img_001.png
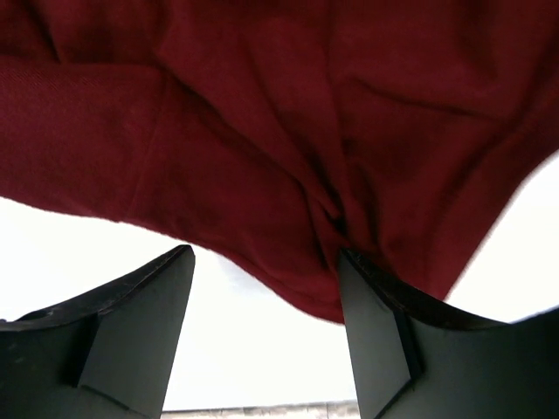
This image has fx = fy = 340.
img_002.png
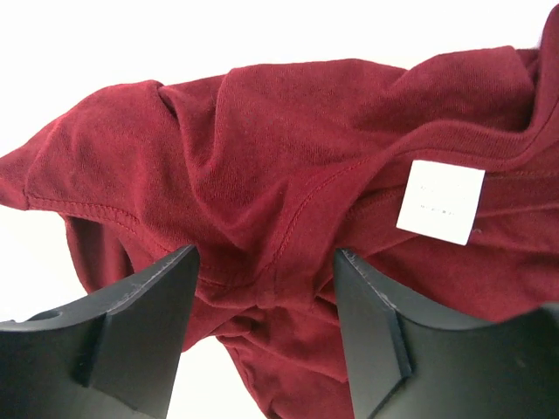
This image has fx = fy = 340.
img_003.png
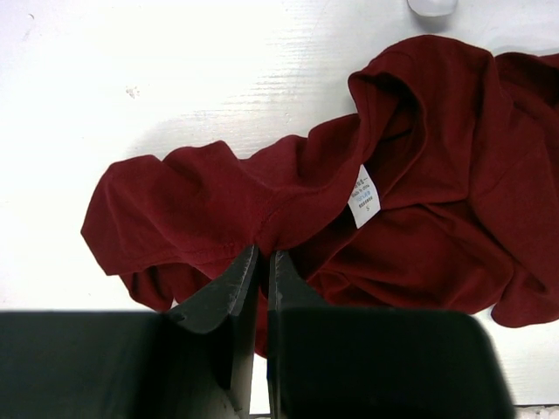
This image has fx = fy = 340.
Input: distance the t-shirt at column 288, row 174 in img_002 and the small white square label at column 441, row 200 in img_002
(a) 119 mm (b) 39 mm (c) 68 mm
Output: (c) 68 mm
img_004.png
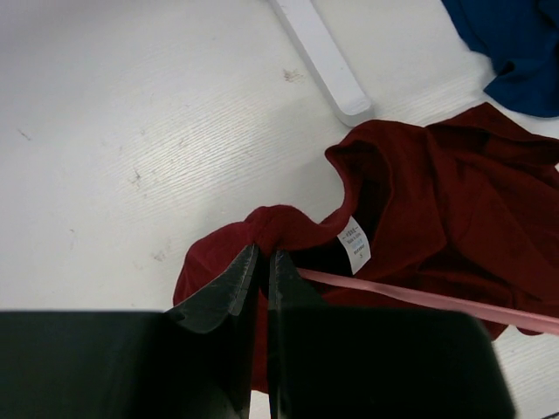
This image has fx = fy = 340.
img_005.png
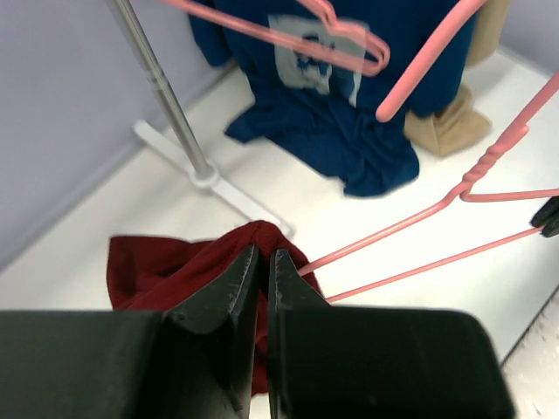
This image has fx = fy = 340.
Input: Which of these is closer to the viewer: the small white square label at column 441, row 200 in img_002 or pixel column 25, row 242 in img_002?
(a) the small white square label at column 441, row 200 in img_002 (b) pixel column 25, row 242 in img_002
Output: (a) the small white square label at column 441, row 200 in img_002
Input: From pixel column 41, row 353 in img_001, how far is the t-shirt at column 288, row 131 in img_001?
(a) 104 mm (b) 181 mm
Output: (a) 104 mm
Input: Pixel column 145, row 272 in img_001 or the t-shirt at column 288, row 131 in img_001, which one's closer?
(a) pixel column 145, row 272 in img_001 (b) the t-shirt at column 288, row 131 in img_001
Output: (a) pixel column 145, row 272 in img_001
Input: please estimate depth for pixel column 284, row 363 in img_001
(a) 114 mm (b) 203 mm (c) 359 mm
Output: (b) 203 mm
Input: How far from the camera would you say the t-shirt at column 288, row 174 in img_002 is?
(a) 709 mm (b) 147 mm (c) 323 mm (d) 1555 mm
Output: (b) 147 mm
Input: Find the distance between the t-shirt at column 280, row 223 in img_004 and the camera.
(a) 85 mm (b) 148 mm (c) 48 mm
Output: (b) 148 mm
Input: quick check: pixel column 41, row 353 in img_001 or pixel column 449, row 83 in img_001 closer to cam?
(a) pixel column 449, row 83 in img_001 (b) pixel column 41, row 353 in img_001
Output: (b) pixel column 41, row 353 in img_001
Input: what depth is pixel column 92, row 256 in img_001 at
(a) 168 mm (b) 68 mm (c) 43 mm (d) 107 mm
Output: (a) 168 mm
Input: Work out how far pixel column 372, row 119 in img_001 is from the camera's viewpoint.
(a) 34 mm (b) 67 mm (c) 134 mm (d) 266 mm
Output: (c) 134 mm
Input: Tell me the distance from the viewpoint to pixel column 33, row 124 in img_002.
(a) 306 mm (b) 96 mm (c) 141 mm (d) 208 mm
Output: (d) 208 mm
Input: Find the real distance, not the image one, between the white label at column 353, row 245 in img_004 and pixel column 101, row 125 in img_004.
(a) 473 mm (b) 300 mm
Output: (b) 300 mm
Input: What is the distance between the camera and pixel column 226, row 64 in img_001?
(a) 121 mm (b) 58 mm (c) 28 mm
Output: (a) 121 mm
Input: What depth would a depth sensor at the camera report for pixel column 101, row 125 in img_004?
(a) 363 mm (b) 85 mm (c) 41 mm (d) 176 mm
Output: (a) 363 mm
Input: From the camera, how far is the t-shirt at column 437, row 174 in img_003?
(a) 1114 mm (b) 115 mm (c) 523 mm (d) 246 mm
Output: (d) 246 mm
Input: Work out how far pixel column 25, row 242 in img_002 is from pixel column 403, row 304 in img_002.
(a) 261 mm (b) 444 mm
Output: (a) 261 mm
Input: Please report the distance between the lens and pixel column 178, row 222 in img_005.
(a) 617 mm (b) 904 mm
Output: (a) 617 mm
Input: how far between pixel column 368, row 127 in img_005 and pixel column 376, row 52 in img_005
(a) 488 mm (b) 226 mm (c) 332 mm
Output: (b) 226 mm
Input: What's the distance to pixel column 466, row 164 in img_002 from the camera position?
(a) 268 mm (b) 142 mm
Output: (b) 142 mm
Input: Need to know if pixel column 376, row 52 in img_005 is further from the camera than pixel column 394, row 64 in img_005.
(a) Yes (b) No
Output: (b) No
